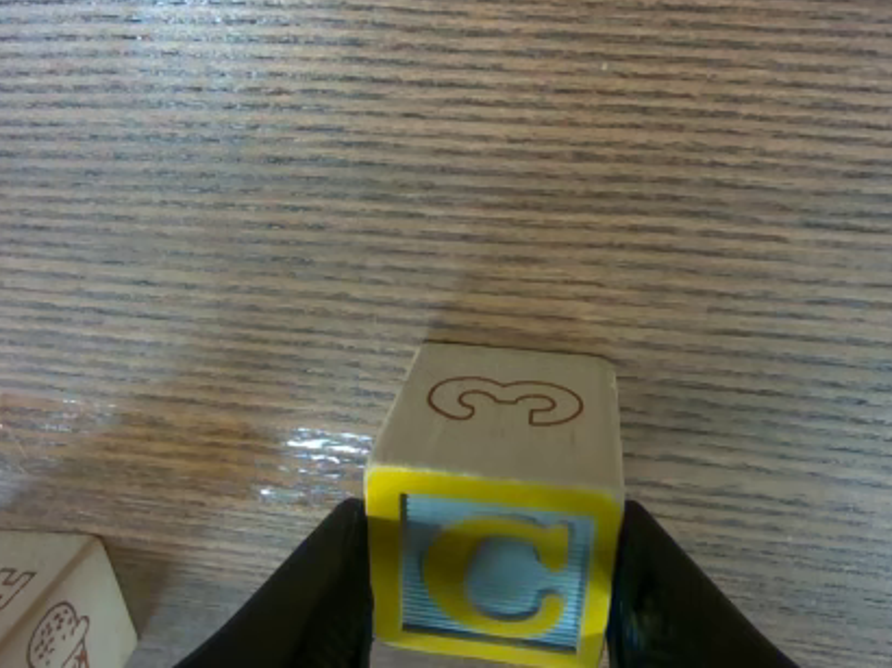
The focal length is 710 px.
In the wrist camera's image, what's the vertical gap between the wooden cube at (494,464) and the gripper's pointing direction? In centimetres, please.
1.7 up
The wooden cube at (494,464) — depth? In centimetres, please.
8.1
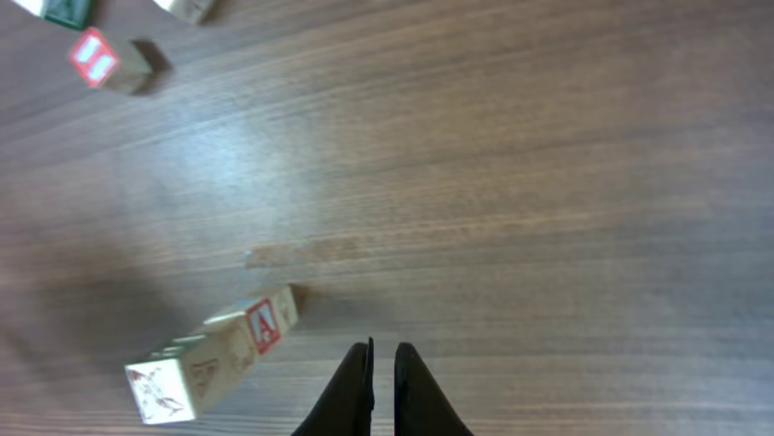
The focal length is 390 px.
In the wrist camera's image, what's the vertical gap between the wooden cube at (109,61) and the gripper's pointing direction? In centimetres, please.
5.8 up
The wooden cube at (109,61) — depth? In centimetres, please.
26.5
